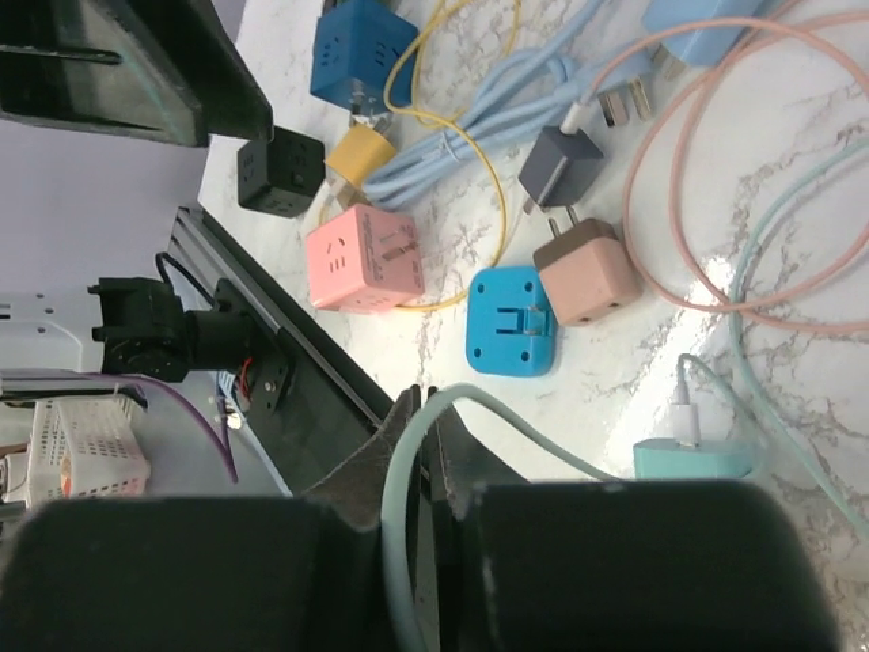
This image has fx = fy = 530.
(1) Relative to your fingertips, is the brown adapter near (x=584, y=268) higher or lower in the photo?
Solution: Higher.
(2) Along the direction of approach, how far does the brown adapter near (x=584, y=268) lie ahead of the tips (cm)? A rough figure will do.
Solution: 11cm.
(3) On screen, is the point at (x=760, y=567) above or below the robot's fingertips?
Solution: Below.
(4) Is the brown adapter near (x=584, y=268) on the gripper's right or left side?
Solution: Right.
